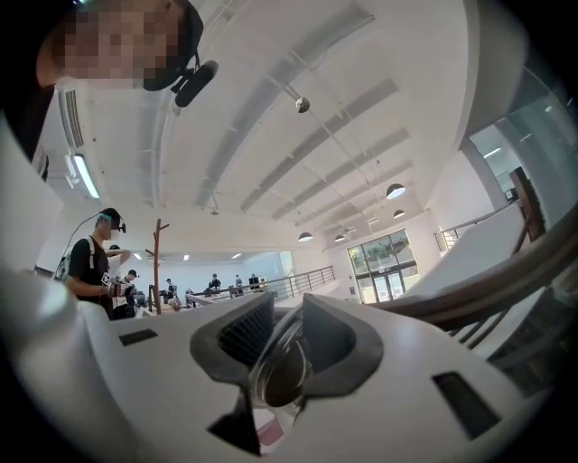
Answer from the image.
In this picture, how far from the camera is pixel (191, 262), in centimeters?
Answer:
The depth is 442.6 cm.
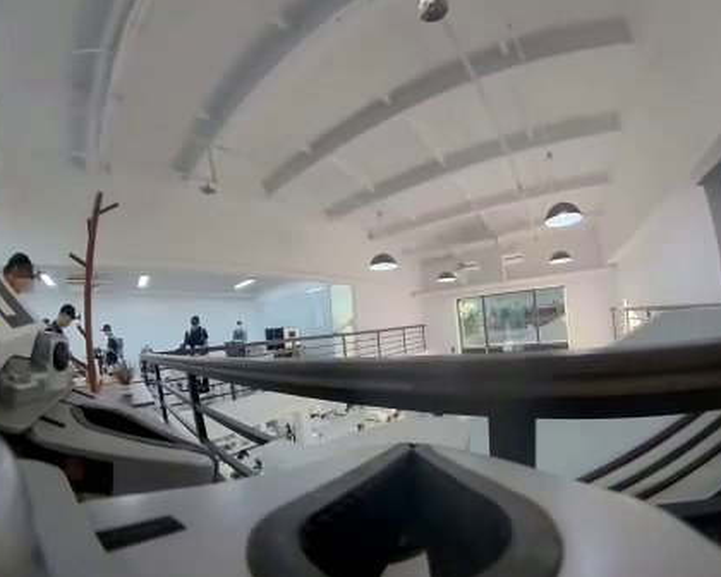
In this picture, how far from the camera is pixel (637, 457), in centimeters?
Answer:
The depth is 82.8 cm.
